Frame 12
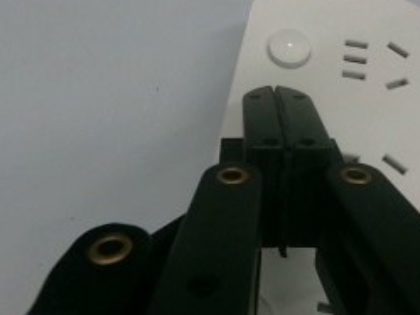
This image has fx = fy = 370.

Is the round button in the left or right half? right
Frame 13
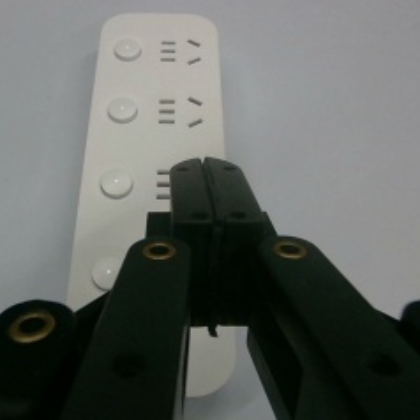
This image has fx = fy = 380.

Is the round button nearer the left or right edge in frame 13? left
